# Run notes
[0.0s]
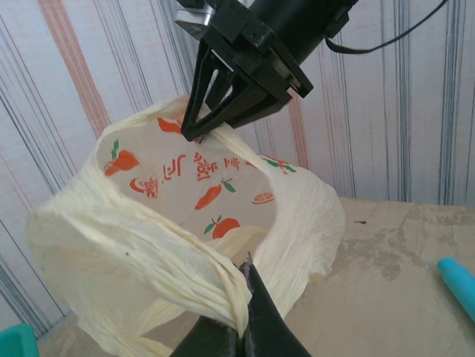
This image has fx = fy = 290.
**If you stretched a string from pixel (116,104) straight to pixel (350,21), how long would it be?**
Around 49.7 cm.

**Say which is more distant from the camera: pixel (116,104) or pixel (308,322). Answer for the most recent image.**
Pixel (116,104).

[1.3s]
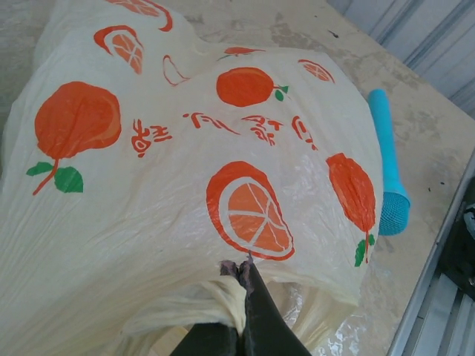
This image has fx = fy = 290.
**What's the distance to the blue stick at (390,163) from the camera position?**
Around 32.7 cm.

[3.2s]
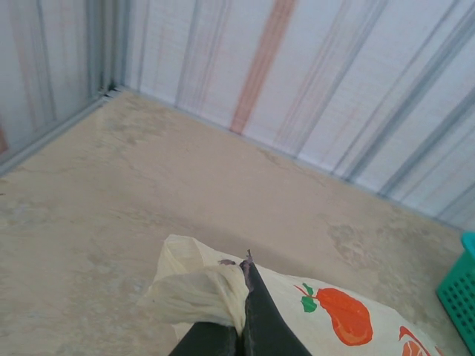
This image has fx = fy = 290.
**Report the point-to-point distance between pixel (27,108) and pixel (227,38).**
Around 35.3 cm.

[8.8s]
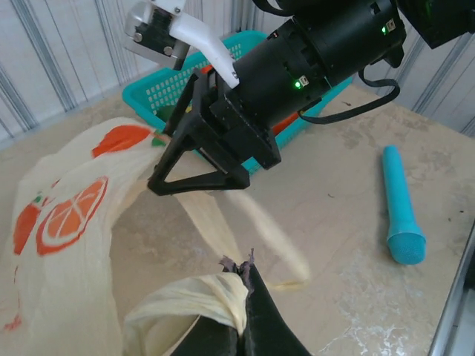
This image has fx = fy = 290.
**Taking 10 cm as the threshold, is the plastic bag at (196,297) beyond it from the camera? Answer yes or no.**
No.

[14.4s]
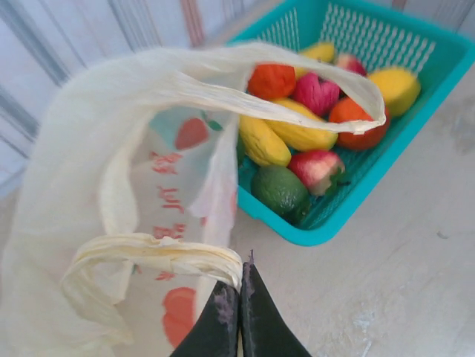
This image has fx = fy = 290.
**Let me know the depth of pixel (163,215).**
Around 26.7 cm.

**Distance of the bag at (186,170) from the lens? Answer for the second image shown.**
Around 15.2 cm.

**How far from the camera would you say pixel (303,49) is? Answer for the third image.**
Around 49.7 cm.

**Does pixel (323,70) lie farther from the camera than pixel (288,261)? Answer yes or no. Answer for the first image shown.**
Yes.

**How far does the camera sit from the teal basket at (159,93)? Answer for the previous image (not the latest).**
Around 52.5 cm.

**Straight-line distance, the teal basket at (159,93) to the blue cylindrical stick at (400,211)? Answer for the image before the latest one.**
Around 44.8 cm.

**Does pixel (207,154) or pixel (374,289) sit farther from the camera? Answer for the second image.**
Pixel (374,289).

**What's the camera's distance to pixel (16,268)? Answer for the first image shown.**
Around 47.6 cm.

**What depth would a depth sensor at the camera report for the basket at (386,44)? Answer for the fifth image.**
Around 42.3 cm.

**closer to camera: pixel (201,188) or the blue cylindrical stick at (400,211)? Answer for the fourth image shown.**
Pixel (201,188).

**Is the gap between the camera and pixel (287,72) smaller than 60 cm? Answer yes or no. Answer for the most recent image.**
Yes.

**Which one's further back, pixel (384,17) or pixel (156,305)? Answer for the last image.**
Pixel (384,17).

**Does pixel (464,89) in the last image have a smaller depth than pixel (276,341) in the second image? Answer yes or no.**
No.

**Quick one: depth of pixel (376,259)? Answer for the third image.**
Around 46.1 cm.

